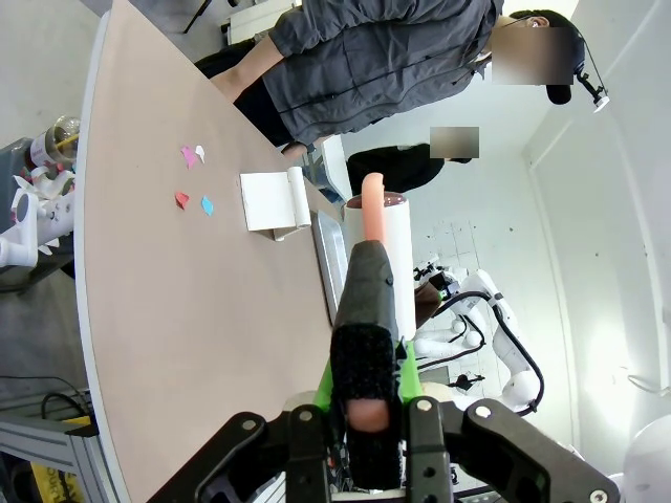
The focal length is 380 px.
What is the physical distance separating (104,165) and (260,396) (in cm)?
38.0

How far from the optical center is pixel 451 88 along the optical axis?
88.0cm

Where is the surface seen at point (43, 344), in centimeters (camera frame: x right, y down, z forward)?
(-86.4, 21.1, 83.4)

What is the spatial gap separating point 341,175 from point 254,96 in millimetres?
1178

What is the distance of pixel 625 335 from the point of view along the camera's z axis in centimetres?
234.1

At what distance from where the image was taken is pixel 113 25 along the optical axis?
0.30 metres

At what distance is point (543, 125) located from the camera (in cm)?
321.4

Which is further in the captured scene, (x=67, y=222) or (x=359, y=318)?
(x=67, y=222)

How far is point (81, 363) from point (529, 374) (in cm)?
141.8

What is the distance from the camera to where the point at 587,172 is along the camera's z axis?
2583mm

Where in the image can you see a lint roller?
(395,252)

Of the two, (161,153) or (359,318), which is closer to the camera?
(359,318)

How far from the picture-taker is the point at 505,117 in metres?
3.30

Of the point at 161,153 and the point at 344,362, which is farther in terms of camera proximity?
the point at 161,153

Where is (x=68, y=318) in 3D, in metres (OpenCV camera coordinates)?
(-0.851, 0.145, 0.952)

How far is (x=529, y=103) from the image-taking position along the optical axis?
3.02 meters

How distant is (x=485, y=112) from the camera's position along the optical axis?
10.633 feet

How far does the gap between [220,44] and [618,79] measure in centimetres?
271.3
